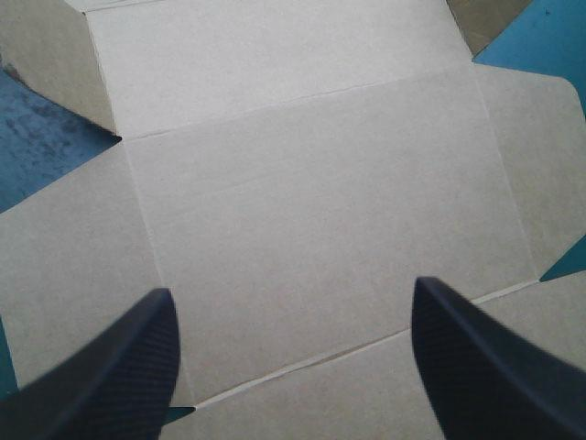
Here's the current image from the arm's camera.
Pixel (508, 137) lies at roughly 37.3 centimeters from the camera.
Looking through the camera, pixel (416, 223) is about 34.7 centimeters away.
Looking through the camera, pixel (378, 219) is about 34.2 centimeters away.
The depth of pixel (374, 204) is 34.3 centimeters.
